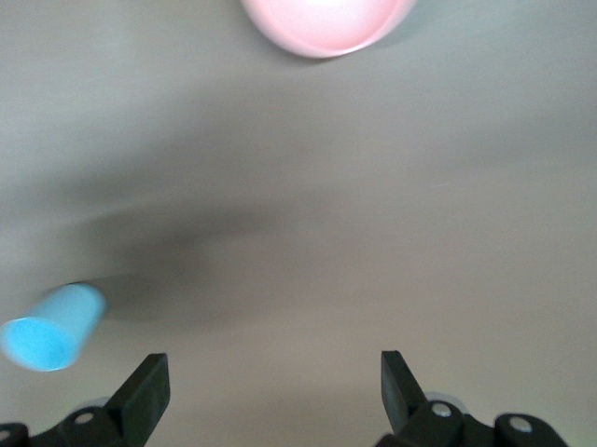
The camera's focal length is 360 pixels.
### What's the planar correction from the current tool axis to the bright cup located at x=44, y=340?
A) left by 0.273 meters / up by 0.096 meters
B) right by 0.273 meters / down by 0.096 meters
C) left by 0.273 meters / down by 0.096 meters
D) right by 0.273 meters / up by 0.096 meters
C

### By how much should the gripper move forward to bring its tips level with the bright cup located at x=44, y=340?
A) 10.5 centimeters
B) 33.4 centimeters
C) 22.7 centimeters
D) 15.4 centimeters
C

